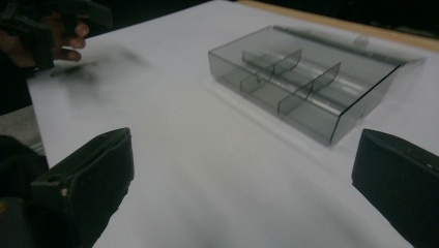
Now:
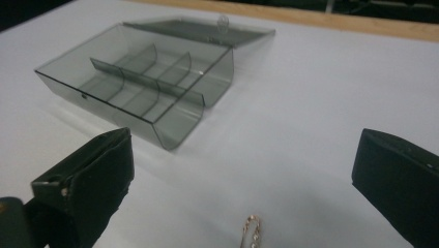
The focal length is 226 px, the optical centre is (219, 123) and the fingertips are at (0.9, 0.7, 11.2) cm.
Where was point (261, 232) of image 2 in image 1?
out of view
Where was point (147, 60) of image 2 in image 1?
[290, 62]
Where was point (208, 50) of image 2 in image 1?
[364, 64]
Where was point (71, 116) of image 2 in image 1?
[224, 95]
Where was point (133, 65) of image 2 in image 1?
[280, 64]
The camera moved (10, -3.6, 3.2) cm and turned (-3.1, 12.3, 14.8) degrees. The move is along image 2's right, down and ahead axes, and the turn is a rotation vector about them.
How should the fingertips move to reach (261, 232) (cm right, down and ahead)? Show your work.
In image 1: out of view, so can't triangulate
Depth ≈ 15.2 cm
Right of the camera = (x − centre x) × depth / focal length = (261 − 219) × 15.2 / 226 = 2.8 cm
Down from the camera = (y − centre y) × depth / focal length = (232 − 123) × 15.2 / 226 = 7.3 cm
Offset = (right, down, depth) − fingertips = (2.8, 7.3, 15.2) − (0.9, 0.7, 11.2) = (1.9, 6.6, 4.0) cm
Between the fingers? no
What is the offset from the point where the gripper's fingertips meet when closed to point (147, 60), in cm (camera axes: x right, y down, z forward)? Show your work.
In image 1: (290, 62)
Lens distortion: small
Without the rotation = (290, 62) rotated by (3.1, -12.3, -14.8) degrees = (222, 41)
Shift in x = 222 − 147 = 75 px
Pixels from centre = 222 − 219 = 3 px
Depth = (focal length × move right − pixels from centre × move ahead) / shift = (226 × 10 − 3 × 3.2) / 75 = (2260 − 9.6) / 75 = 2250.4 / 75 = 30.0 cm
Right of the camera = (x − centre x) × depth / focal length = (147 − 219) × 30.0 / 226 = -9.6 cm
Down from the camera = (y − centre y) × depth / focal length = (60 − 123) × 30.0 / 226 = -8.4 cm
Offset = (right, down, depth) − fingertips = (-9.6, -8.4, 30.0) − (0.9, 0.7, 11.2) = (-10.5, -9.1, 18.8) cm
Between the fingers? no
